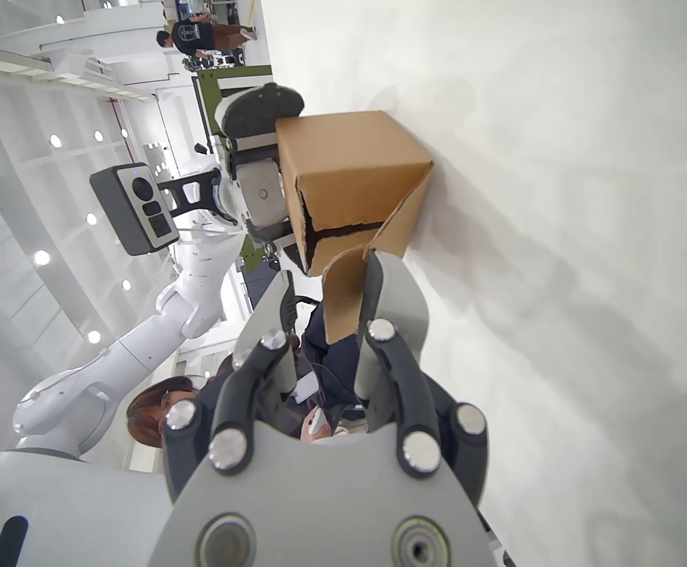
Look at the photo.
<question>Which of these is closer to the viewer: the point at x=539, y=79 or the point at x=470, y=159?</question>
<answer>the point at x=539, y=79</answer>
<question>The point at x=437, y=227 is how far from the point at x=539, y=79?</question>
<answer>roughly 93 mm</answer>
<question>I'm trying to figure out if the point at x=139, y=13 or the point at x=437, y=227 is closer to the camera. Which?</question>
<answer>the point at x=437, y=227</answer>
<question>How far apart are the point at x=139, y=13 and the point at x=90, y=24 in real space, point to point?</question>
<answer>roughly 894 mm</answer>
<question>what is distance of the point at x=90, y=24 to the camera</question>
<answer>roughly 3888 mm</answer>
